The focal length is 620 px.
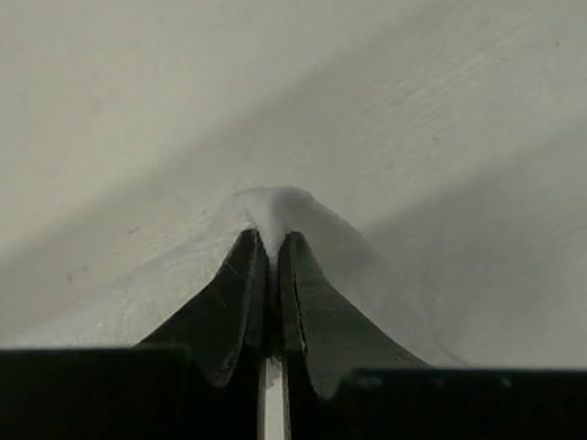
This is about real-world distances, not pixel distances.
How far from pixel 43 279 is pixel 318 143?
0.211 metres

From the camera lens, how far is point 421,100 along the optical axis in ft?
1.032

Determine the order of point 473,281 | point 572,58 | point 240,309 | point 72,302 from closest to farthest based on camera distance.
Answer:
point 240,309
point 572,58
point 473,281
point 72,302

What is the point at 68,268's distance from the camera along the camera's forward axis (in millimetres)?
401

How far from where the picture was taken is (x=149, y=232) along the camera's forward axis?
0.378 meters

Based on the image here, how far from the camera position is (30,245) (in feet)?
1.340

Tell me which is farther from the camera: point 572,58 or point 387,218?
point 387,218

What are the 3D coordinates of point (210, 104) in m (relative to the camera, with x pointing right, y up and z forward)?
(-0.048, 0.067, 0.352)

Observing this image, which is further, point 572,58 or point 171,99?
point 171,99

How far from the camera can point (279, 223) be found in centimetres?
34.9

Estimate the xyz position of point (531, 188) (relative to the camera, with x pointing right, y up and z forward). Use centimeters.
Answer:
(11.7, 1.6, 30.5)

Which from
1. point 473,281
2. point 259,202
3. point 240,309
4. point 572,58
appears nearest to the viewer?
point 240,309

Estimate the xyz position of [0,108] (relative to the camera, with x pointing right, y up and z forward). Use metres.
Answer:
(-0.196, 0.074, 0.401)

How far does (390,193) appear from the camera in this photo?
1.074 ft

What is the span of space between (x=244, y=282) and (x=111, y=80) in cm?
29.7

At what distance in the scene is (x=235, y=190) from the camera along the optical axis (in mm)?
355

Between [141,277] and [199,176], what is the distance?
7.6 cm

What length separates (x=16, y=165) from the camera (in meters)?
0.402

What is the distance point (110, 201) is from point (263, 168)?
0.346 feet

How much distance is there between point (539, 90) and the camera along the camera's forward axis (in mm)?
296

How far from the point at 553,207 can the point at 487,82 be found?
2.73 inches

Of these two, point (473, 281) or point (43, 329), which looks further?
point (43, 329)

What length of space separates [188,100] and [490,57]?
0.169m
